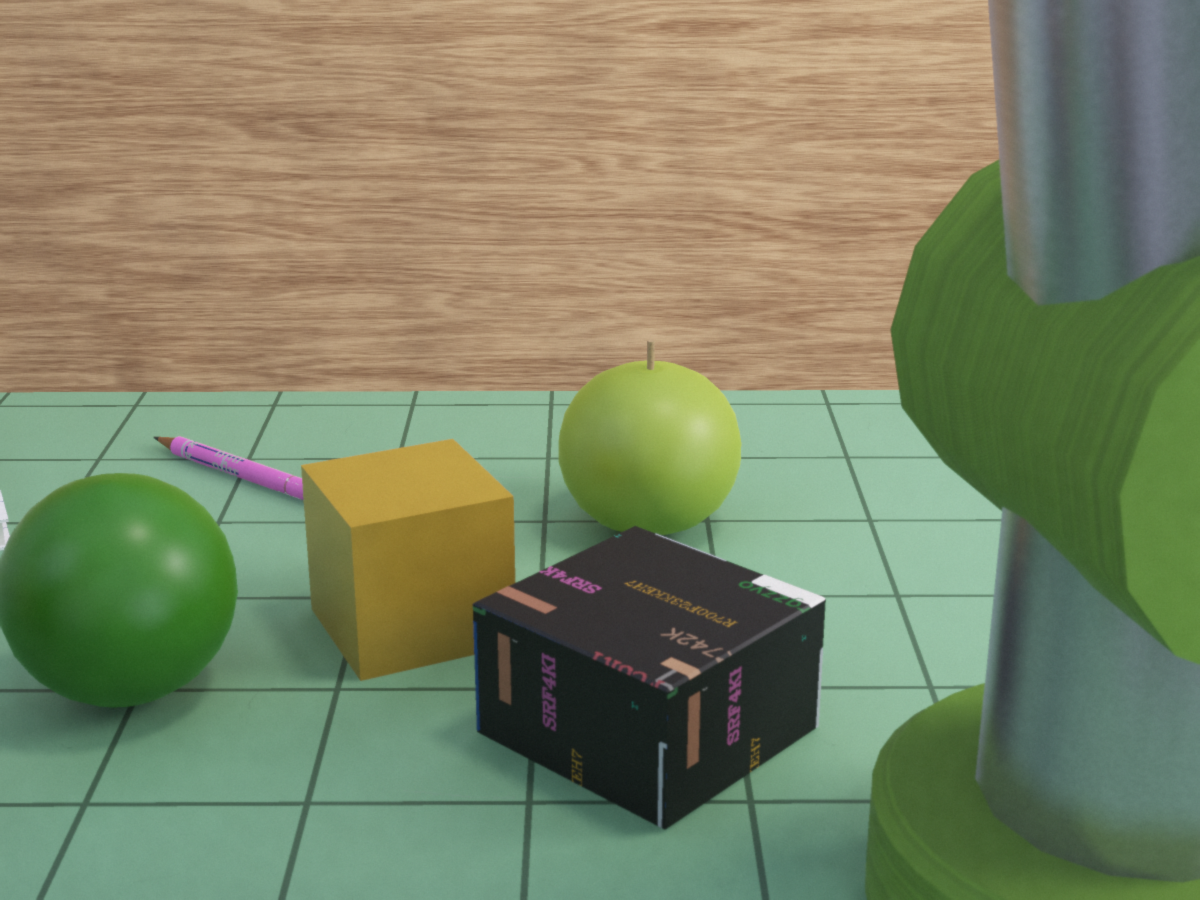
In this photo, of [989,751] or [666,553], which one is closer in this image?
[989,751]

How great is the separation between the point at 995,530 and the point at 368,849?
273mm

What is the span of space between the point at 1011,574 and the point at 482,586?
194 millimetres

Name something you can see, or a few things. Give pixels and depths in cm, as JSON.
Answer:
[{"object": "box", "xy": [648, 671], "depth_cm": 42.6}]

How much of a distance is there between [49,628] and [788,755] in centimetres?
20.3

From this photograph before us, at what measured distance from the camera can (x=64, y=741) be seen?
1.555 feet

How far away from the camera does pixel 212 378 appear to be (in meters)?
1.046

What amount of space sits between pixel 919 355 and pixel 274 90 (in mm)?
687

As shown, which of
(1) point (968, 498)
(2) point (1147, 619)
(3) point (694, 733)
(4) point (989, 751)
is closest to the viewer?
(2) point (1147, 619)

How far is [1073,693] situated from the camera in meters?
0.352

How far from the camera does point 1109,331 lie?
310mm

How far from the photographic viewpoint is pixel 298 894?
411mm

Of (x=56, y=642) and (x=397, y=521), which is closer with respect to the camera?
(x=56, y=642)

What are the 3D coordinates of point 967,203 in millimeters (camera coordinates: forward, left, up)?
(369, -80, 54)

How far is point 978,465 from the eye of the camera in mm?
357

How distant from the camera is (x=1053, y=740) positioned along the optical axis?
1.174ft

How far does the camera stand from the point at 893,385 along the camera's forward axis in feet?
3.447

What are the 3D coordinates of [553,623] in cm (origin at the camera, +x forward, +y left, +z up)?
(44.9, 1.2, -4.6)
